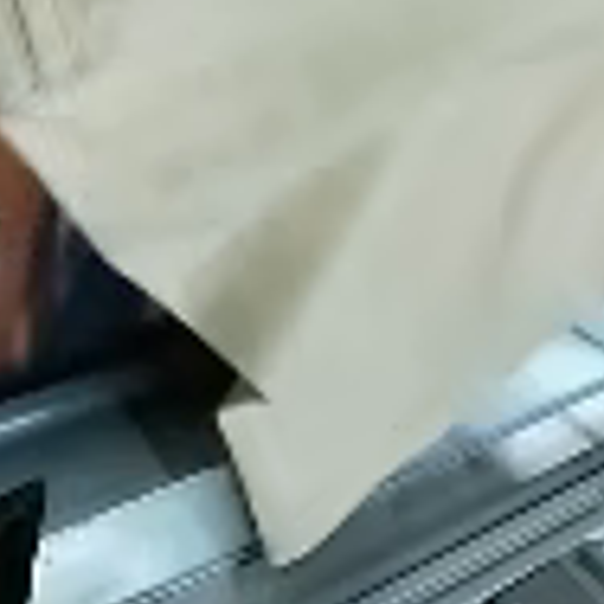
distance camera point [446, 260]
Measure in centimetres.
35.1 cm.
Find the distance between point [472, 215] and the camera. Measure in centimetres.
34.7 cm.
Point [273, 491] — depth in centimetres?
35.8 cm.
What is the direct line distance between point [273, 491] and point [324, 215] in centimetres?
8.1 cm.
